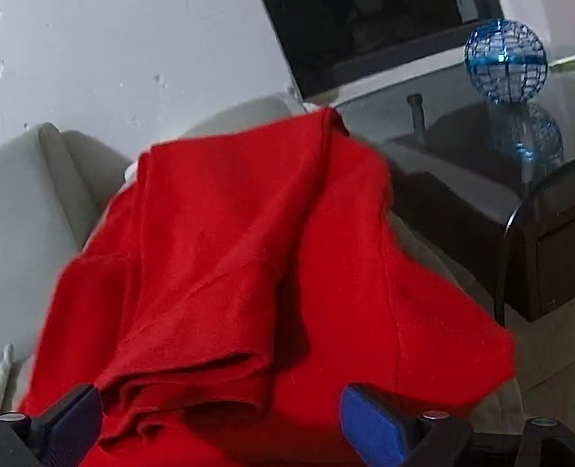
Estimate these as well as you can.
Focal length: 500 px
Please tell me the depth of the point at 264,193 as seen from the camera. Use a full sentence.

The point at 264,193 appears at a camera distance of 29.3 centimetres.

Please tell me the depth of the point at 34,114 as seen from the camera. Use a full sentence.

The point at 34,114 appears at a camera distance of 67.9 centimetres.

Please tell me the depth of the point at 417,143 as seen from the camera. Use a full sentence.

The point at 417,143 appears at a camera distance of 53.9 centimetres.

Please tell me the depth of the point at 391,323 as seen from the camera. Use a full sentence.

The point at 391,323 appears at a camera distance of 18.3 centimetres.

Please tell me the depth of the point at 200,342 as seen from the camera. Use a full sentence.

The point at 200,342 appears at a camera distance of 19.3 centimetres.

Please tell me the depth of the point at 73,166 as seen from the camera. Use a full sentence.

The point at 73,166 appears at a camera distance of 65.8 centimetres.

